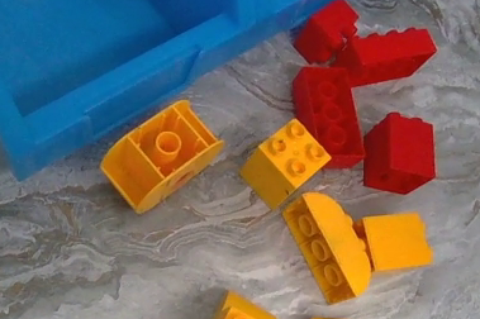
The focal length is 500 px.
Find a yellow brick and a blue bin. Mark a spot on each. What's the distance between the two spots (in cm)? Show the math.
Yellow brick: pixel (290, 157), depth ≈ 27.7 cm
Blue bin: pixel (66, 25), depth ≈ 30.7 cm
Difference in the image plane ≈ 15.9 cm
Depth difference = 30.7 − 27.7 = 3.0 cm
Distance = √(difference in the image plane² + depth difference²) = √(15.9² + 3.0²) = 16.2 cm
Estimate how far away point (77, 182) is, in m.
0.28
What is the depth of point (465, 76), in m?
0.38
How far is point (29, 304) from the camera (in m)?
0.26
